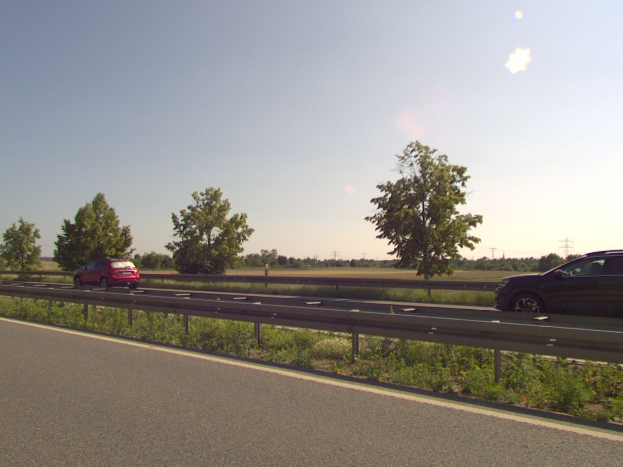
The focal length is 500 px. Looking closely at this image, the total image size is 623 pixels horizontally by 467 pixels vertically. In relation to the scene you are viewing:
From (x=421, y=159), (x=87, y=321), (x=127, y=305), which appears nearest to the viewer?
(x=127, y=305)

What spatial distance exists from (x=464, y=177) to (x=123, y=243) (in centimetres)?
2994

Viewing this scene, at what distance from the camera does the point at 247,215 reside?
3264cm

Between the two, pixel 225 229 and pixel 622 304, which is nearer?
pixel 622 304

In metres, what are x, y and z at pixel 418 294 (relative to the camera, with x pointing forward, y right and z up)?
(18.28, 3.85, -2.13)

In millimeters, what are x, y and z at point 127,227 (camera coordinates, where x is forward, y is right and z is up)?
(42474, -15866, 513)

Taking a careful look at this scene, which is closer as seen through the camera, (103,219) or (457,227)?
(457,227)

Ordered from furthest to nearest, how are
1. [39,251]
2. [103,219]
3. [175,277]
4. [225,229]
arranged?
[39,251] → [103,219] → [225,229] → [175,277]

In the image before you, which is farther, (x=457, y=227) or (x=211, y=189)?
(x=211, y=189)

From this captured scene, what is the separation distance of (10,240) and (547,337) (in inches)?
2174

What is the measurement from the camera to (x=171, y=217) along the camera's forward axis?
31406 millimetres

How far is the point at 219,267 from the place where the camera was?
31.5m

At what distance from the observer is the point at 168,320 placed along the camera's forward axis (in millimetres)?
12071

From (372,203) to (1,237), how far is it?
4348 cm

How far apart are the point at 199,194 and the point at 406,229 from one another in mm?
16231

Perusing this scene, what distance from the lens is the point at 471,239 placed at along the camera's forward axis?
21273mm

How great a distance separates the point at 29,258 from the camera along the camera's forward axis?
165 feet

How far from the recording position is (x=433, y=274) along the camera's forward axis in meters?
21.4

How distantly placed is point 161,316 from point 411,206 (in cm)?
1394

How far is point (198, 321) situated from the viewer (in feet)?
35.5

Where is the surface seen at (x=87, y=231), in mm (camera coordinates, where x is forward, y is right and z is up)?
(38880, -17834, 144)

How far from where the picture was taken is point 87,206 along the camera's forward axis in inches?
1574

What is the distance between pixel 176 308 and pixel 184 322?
2104mm
